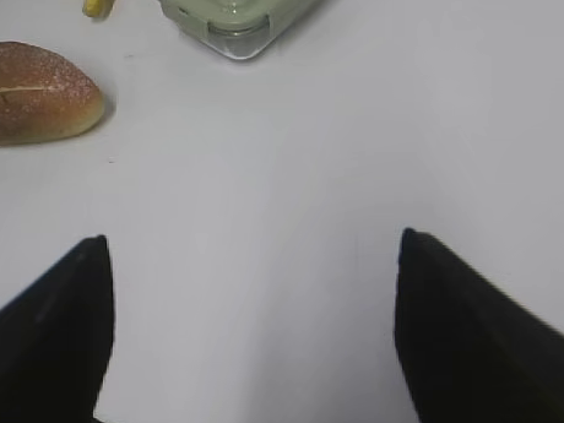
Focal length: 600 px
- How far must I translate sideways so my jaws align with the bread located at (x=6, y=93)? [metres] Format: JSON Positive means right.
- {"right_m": -0.149}
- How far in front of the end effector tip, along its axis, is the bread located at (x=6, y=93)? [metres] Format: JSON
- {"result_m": 0.264}
